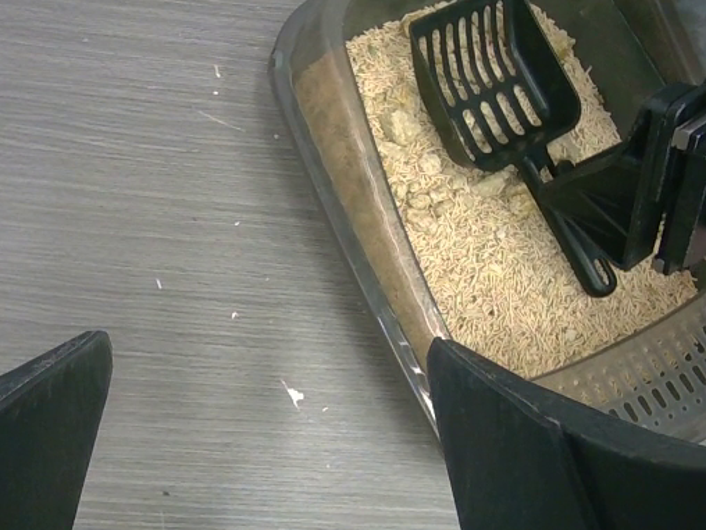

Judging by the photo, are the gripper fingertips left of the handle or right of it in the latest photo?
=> left
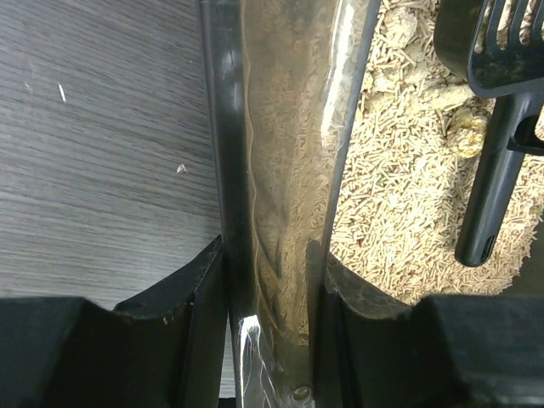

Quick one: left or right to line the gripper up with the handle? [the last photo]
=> right
